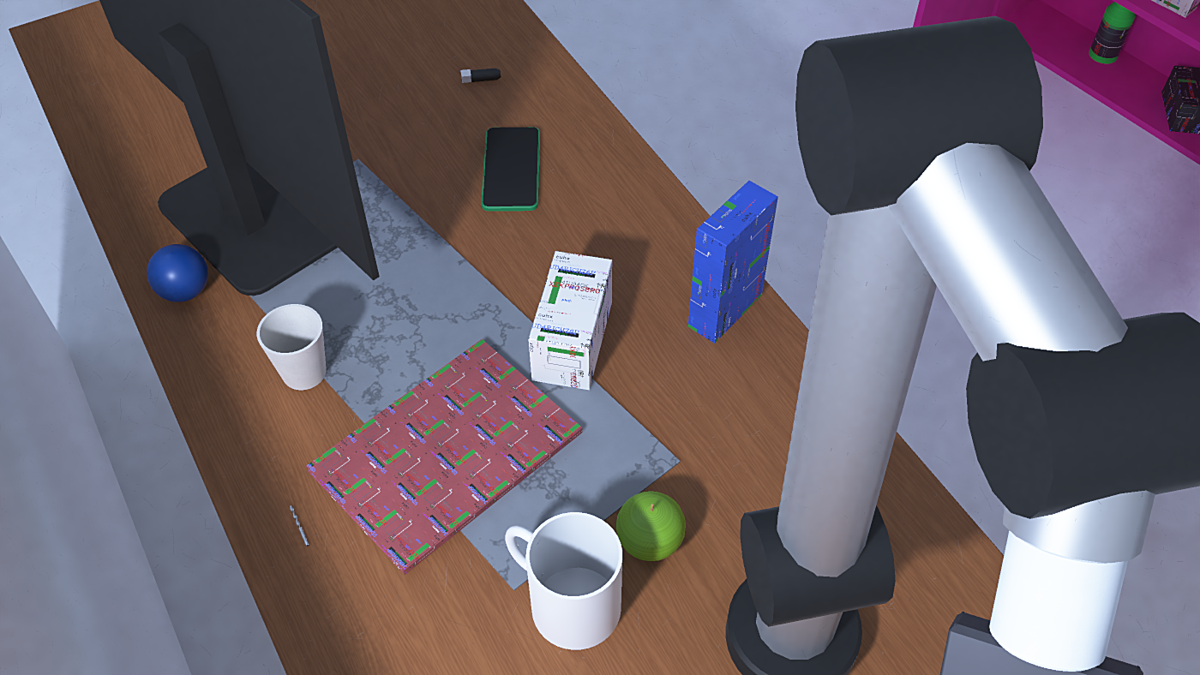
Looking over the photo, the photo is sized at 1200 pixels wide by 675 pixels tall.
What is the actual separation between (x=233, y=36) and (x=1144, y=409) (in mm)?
903

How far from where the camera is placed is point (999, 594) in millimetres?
670

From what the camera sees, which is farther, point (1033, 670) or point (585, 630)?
point (585, 630)

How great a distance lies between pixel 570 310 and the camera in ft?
4.196

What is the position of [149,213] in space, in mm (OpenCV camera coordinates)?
(-558, -153, 1476)

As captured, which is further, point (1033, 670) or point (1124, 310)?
point (1124, 310)

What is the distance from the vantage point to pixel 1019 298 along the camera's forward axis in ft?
2.015

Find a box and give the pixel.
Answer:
[731, 260]

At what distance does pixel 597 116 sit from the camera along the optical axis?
158.1 cm

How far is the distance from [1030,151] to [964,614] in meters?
0.272

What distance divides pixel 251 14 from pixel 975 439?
2.486 ft

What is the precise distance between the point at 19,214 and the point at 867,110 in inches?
86.98

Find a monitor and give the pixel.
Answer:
(261, 119)

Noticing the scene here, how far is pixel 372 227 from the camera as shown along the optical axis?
1458 mm

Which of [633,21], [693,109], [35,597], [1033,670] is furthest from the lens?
[633,21]

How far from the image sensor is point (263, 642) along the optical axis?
1839mm

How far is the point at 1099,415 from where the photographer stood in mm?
591

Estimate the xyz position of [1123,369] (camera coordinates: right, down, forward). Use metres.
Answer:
(0.263, 0.016, 0.600)

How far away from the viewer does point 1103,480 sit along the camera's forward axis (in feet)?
1.971
